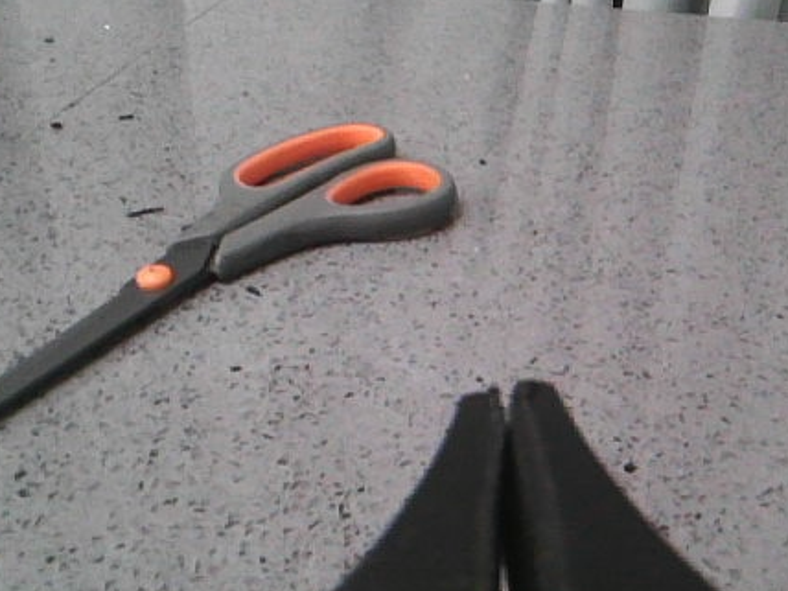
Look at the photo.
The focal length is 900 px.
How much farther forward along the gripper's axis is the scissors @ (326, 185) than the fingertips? approx. 20.6 centimeters
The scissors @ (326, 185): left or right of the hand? left
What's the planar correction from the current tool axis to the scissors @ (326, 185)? 6.3 centimeters left; 3.3 centimeters down
